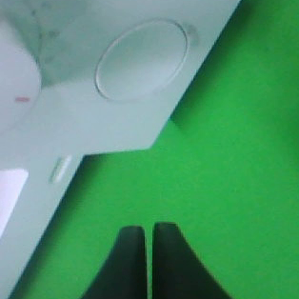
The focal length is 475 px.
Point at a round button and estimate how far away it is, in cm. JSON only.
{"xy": [139, 61], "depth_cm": 14.9}
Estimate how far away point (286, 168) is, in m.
0.165
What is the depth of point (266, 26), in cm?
17.0
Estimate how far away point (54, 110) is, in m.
0.149
